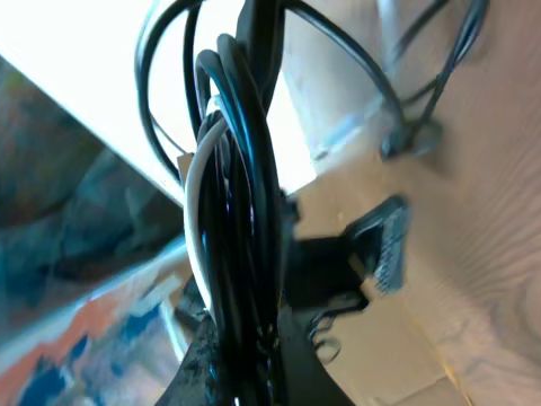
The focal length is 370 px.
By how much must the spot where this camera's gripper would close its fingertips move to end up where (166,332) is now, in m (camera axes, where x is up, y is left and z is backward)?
(-0.348, 0.299, -0.962)

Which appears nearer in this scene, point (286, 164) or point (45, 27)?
point (45, 27)

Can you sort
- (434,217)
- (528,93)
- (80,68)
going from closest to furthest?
1. (528,93)
2. (434,217)
3. (80,68)

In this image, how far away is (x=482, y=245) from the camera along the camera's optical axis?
34.2 cm

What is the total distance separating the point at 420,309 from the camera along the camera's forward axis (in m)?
0.774

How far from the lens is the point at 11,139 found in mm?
1354

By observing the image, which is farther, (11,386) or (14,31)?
(11,386)

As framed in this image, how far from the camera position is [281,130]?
88.2 centimetres

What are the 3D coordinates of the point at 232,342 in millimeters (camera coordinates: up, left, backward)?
(-29, 8, -76)

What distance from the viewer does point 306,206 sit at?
3.600 ft

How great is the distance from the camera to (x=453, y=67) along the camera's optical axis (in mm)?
234

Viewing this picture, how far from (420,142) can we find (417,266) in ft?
1.057

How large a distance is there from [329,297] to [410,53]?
0.194 m

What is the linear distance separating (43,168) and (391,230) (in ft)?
4.842

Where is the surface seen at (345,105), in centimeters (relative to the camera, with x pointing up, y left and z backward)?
(12.3, -9.3, -47.1)

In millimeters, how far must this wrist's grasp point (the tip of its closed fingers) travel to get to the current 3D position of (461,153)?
254

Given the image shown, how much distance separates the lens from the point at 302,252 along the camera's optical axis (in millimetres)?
317

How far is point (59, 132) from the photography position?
1397mm

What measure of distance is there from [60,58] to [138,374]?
0.883m

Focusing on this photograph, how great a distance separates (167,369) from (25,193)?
0.905 metres

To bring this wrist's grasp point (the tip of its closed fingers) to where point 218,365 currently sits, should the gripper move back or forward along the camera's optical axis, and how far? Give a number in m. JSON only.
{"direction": "back", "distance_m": 0.028}

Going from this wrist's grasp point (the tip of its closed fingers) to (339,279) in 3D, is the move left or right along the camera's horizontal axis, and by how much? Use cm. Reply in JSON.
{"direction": "right", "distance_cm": 6.8}

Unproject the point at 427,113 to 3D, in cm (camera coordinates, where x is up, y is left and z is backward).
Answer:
(7.0, -12.1, -29.6)

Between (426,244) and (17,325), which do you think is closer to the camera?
(426,244)

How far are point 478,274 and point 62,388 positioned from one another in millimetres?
1166

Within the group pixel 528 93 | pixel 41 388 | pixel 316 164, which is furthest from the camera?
pixel 41 388

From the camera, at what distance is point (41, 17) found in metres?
0.455
